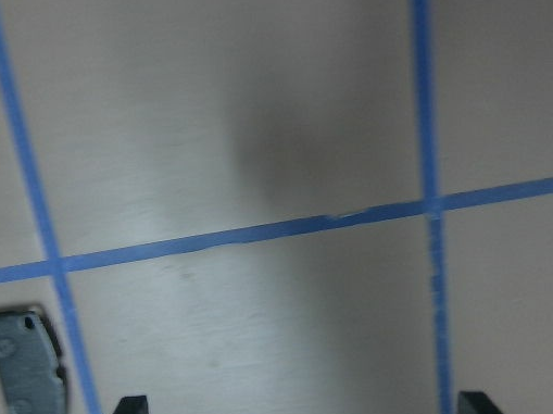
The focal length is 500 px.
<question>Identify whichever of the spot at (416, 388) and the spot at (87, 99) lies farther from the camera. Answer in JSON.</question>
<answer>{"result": "spot at (416, 388)"}</answer>
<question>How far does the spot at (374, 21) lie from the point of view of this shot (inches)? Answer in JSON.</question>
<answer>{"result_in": 11.5}</answer>
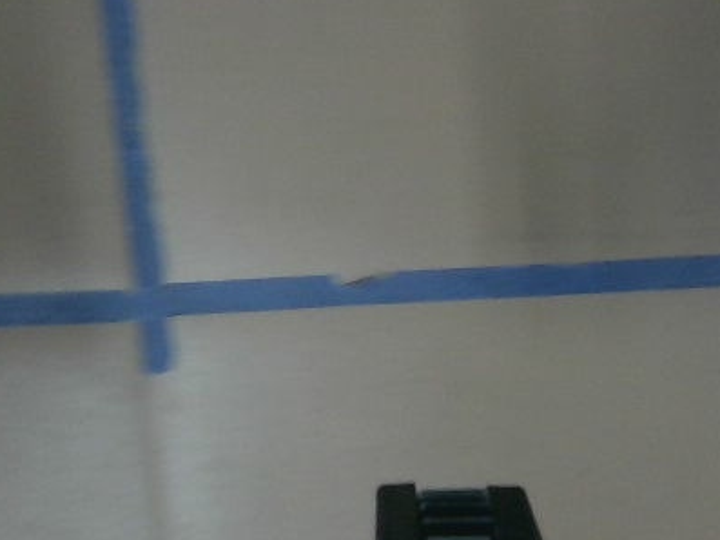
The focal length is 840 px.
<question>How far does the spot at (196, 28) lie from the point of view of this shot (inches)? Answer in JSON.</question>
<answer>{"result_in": 9.4}</answer>
